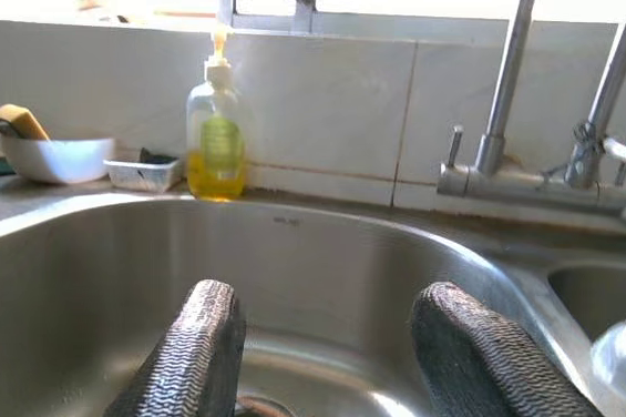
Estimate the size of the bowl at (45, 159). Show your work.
Physical size ≈ 10.8 cm
Edges: (7, 159), (103, 161)
Size in the image = √((103 − 7)² + (161 − 159)²) = 96 px
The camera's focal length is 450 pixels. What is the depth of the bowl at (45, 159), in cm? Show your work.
Distance from the camera = focal length × physical size / size in the image = 450 × 10.8 / 96 = 50.6 cm
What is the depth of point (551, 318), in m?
0.31
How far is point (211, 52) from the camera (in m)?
0.54
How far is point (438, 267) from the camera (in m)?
0.45
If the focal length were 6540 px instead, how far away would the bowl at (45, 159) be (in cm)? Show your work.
Distance from the camera = focal length × physical size / size in the image = 6540 × 10.8 / 96 = 735.8 cm
